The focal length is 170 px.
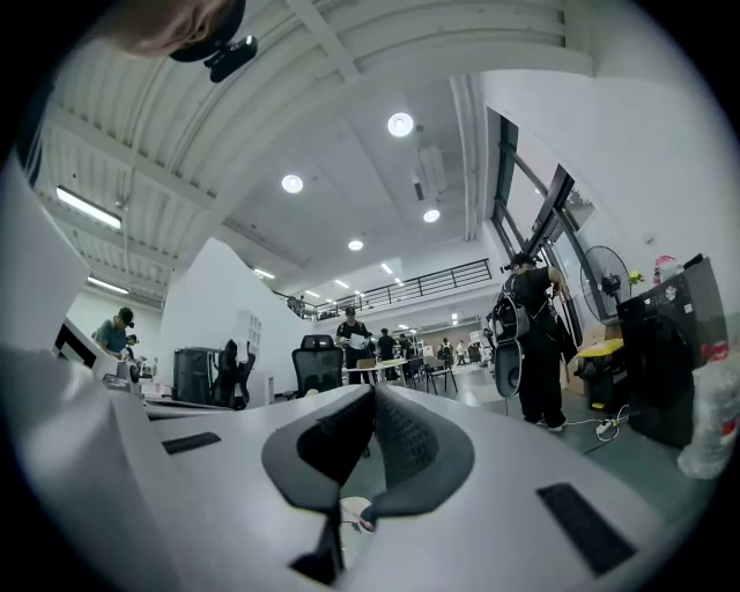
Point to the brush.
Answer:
[355, 517]

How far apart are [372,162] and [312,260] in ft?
16.989

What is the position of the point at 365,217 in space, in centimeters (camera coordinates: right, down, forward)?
(-38.4, -300.0, 609.3)

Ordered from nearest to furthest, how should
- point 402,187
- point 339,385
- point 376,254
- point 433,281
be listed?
1. point 339,385
2. point 402,187
3. point 433,281
4. point 376,254

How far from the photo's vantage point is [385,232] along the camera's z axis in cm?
687.9

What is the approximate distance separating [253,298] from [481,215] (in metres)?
7.016

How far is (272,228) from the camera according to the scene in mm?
5760

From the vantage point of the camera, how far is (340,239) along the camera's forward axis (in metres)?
6.945

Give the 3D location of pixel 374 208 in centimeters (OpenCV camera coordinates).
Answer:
(-8.2, -318.2, 573.5)

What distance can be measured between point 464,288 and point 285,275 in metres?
8.466

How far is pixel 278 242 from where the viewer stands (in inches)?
255.04

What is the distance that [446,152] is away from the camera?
3.715 metres

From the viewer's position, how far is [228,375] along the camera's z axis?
1.529m

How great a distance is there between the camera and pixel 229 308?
2925 mm

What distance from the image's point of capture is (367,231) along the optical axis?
672.8cm

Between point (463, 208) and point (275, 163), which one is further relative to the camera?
point (463, 208)

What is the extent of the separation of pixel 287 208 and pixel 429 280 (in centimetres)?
569.9

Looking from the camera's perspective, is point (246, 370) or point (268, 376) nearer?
point (246, 370)
